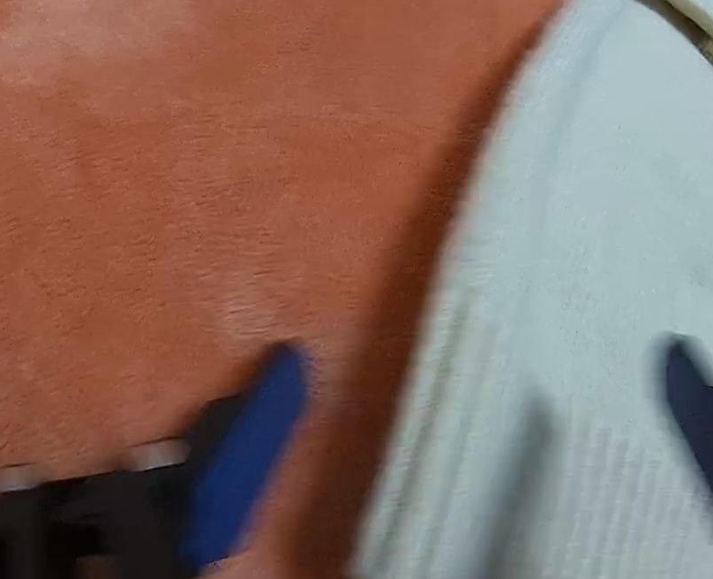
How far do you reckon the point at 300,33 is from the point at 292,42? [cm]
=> roughly 0.5 cm
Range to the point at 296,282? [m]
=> roughly 0.130 m
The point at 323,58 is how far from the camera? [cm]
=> roughly 15.2 cm
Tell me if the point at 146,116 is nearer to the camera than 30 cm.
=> yes
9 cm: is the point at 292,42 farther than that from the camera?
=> yes
